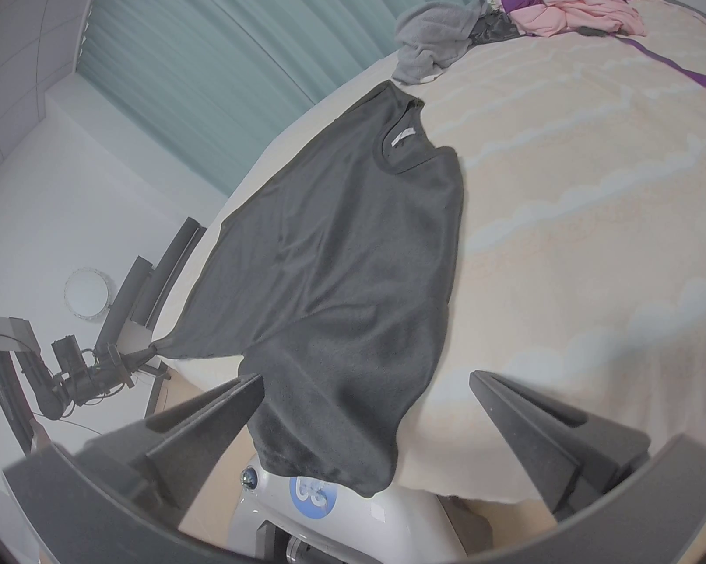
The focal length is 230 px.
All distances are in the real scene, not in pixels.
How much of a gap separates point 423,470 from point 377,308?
0.087 metres

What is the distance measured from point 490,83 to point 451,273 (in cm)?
26.2

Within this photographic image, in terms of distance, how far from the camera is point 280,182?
1.464 ft

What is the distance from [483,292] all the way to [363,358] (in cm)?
7.1

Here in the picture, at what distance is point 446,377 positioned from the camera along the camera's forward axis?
96 millimetres

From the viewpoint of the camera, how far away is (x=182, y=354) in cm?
33.7

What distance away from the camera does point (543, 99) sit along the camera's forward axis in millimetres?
124

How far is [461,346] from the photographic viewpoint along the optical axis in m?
0.099

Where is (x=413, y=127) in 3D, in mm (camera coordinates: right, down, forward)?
(70, -178, 221)

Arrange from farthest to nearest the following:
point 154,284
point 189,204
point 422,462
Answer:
point 189,204 → point 154,284 → point 422,462

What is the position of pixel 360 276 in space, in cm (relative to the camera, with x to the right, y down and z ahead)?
(0.5, -0.4, 15.5)

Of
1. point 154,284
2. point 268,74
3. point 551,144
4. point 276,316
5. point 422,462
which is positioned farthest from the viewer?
point 154,284

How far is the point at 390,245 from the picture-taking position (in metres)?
0.153

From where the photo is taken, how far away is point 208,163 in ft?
6.411

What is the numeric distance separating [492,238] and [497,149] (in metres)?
0.087

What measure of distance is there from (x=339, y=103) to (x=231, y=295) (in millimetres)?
684

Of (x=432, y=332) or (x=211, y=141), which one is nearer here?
(x=432, y=332)

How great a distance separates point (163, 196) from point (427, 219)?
2730mm

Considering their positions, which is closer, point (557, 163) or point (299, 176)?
point (557, 163)

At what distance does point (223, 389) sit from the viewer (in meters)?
0.075

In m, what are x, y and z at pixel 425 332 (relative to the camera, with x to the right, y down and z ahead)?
(0.035, 0.025, 0.108)

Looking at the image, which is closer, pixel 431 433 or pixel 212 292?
pixel 431 433

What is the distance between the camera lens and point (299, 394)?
4.76 inches
